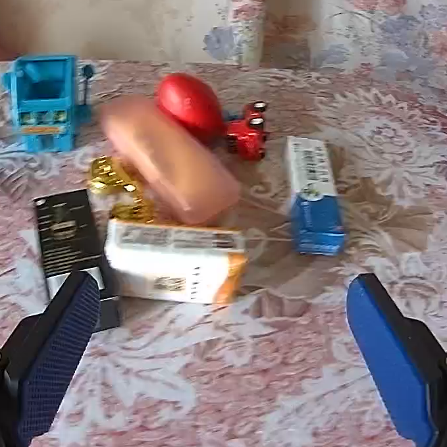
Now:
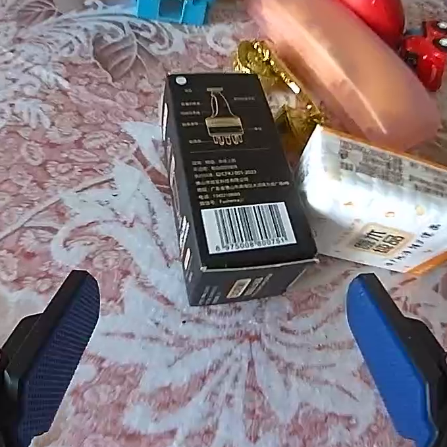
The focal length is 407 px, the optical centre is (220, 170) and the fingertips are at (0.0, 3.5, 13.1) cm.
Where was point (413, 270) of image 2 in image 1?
[217, 301]
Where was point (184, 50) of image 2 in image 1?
[58, 173]
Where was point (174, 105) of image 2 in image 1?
[37, 218]
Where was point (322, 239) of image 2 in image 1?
[133, 287]
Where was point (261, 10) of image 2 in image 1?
[109, 132]
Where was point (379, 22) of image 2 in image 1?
[195, 122]
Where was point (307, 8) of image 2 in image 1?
[139, 125]
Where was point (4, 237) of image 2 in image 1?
out of view
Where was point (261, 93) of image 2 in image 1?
[88, 202]
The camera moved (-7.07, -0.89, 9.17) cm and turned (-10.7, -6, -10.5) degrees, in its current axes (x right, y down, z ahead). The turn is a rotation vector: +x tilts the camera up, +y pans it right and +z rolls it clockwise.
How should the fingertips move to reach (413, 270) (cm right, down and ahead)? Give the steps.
Same point in image 1: (217, 301)
Lens distortion: too large to triangulate
Depth by eye ≈ 15.7 cm
Right of the camera ≈ 8.3 cm
Down from the camera ≈ 4.3 cm
From the fingertips = (right, down, depth) - fingertips = (8.3, 4.3, 15.7) - (0.0, 3.5, 13.1) = (8.3, 0.8, 2.6) cm
Would closing now pinch that exact spot? no
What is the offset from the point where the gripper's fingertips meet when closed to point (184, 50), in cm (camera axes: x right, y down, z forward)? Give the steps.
Same point in image 1: (58, 173)
Lens distortion: too large to triangulate
Depth by eye ≈ 22.7 cm
Right of the camera ≈ -2.1 cm
Down from the camera ≈ -6.9 cm
From the fingertips = (right, down, depth) - fingertips = (-2.1, -6.9, 22.7) - (0.0, 3.5, 13.1) = (-2.1, -10.4, 9.6) cm
Would closing now pinch that exact spot? no
